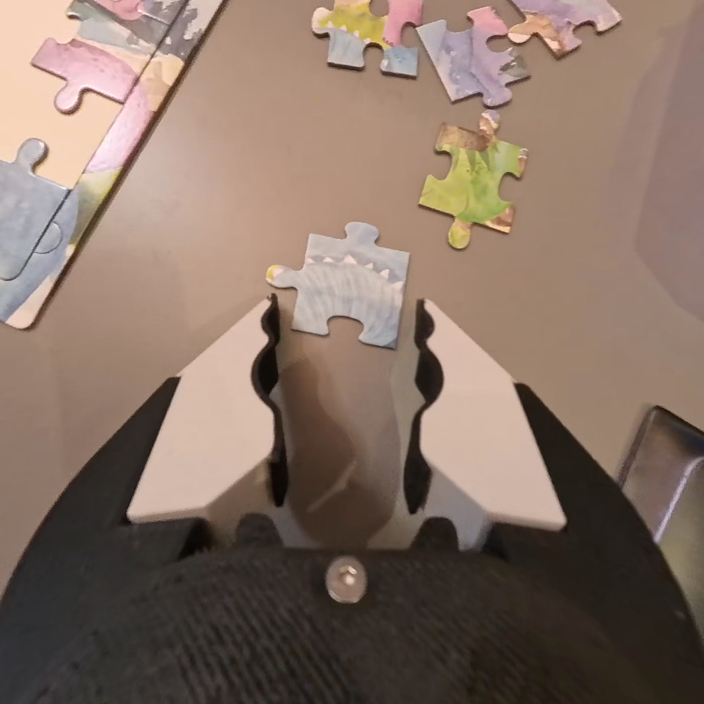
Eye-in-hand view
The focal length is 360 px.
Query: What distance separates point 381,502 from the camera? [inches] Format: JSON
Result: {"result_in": 6.0}
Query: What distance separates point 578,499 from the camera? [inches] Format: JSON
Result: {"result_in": 2.6}
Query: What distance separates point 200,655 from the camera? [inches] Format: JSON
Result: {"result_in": 1.8}
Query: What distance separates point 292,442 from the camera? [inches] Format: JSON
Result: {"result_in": 6.0}
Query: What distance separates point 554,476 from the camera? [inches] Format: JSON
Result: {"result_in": 2.8}
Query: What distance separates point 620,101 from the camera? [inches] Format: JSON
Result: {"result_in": 7.2}
